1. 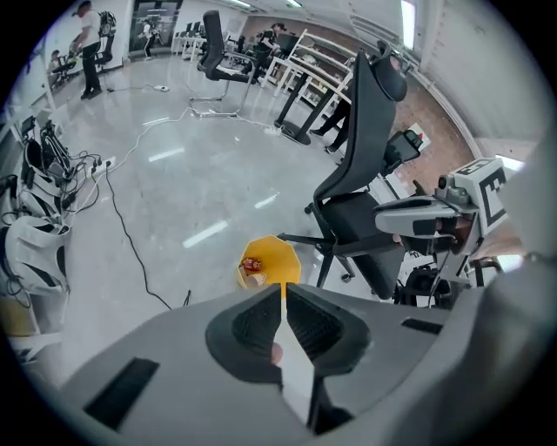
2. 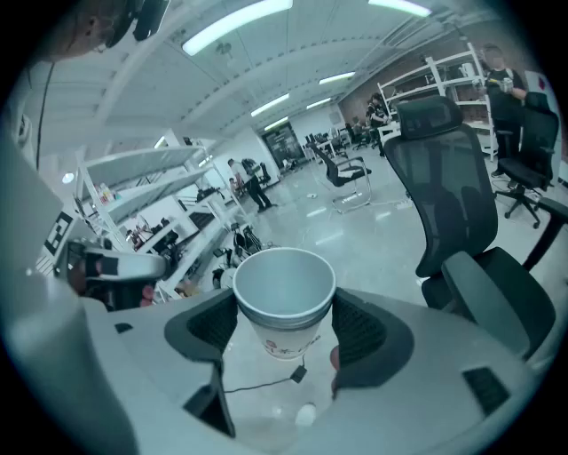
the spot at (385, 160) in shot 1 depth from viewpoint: 165.2 centimeters.
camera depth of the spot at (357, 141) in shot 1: 37.3 centimeters.
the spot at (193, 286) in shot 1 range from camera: 50.8 centimeters.
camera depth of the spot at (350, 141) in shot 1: 38.5 centimeters.
